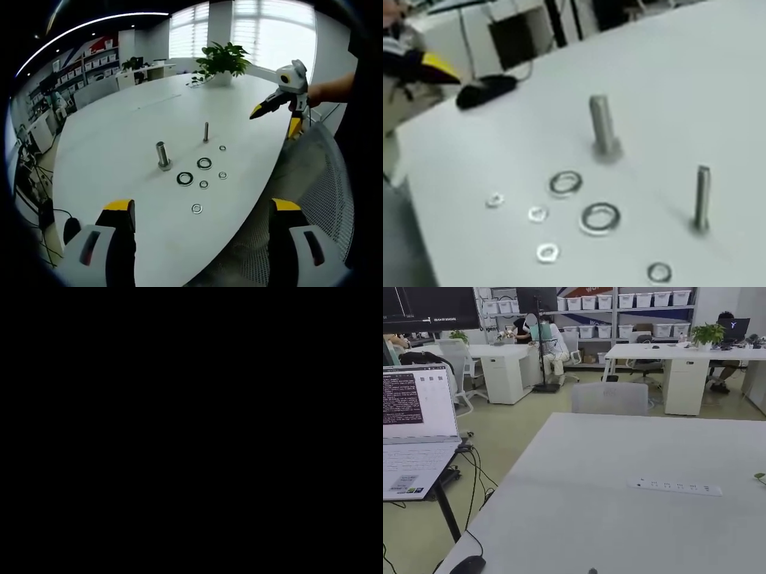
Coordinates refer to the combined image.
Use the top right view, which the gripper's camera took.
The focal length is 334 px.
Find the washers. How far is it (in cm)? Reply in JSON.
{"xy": [601, 217], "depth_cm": 28.1}
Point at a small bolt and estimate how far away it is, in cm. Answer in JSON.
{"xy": [702, 198], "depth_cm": 21.8}
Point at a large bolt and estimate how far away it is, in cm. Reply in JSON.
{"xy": [605, 127], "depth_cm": 31.6}
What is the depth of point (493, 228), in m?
0.307
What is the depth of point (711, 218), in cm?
24.5
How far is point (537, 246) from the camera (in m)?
0.274
